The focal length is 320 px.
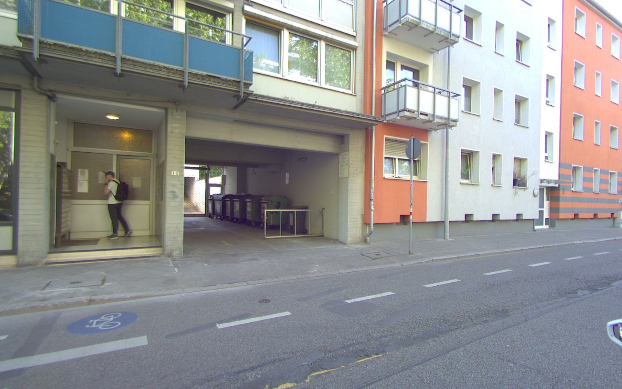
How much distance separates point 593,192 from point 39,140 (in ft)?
84.0

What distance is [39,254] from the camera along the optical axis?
6.28 meters

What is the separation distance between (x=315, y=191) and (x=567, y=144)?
14946 millimetres

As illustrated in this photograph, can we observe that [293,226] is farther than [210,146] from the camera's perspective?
No

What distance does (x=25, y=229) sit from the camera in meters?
6.16

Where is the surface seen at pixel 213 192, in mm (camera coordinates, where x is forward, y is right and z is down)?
(21451, -6700, -317)

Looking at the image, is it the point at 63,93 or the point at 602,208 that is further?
the point at 602,208

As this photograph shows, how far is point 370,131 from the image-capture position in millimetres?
10139

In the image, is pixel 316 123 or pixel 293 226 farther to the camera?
pixel 293 226

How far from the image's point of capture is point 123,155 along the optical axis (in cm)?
921

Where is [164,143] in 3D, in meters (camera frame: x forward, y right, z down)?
(7.45, -3.49, -1.21)

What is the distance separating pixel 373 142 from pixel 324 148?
1614 mm

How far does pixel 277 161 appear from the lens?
47.6ft

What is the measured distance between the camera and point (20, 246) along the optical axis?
20.1 ft

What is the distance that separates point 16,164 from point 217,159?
8.06 meters

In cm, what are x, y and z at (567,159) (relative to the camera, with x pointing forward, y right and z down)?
(1731, 1378, -195)

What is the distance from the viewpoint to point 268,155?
14.2m

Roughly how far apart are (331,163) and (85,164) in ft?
23.8

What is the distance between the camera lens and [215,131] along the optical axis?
8.52 metres

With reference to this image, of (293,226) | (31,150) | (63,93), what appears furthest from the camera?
(293,226)

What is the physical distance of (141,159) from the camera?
9337 millimetres

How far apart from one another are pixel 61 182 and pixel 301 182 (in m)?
7.72

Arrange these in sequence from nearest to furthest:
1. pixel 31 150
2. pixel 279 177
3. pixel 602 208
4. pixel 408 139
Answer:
pixel 31 150 < pixel 408 139 < pixel 279 177 < pixel 602 208
